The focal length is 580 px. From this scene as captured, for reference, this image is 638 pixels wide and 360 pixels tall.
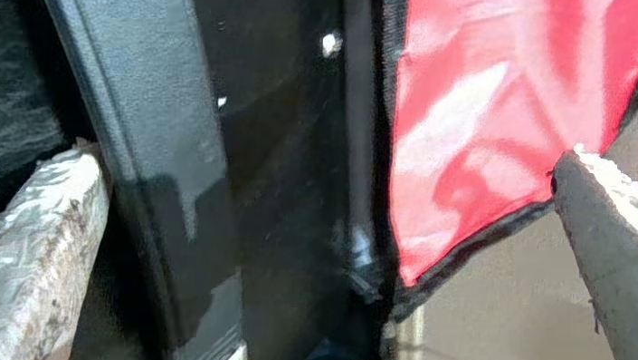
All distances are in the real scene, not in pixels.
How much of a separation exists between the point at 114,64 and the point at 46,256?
0.045 m

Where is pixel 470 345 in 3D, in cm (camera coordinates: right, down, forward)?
(14.2, 15.7, 55.3)

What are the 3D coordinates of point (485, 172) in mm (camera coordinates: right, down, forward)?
(80, -3, 285)

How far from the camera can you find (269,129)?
176 millimetres

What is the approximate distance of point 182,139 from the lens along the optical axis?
13.5 cm

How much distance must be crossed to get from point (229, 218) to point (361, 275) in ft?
0.343

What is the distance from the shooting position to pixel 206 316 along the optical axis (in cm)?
16.5

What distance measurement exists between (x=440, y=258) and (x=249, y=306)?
117 mm

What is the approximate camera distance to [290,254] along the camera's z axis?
0.684ft

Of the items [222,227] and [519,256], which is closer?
[222,227]

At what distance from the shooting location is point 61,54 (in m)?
0.115

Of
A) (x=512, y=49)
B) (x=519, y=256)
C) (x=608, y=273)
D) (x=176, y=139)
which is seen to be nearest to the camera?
(x=608, y=273)

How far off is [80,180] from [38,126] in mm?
18

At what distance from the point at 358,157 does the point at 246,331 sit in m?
0.076

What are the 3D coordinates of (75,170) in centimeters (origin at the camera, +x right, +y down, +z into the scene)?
(-4.9, -0.2, 11.3)

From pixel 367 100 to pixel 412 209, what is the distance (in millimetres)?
67

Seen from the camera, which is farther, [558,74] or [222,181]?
[558,74]

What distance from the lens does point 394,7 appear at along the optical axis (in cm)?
19.4

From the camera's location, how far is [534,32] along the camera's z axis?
0.829 feet

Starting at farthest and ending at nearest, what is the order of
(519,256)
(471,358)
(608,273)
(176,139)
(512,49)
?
(471,358)
(519,256)
(512,49)
(176,139)
(608,273)

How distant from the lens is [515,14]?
0.789ft

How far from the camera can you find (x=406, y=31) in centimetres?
20.5
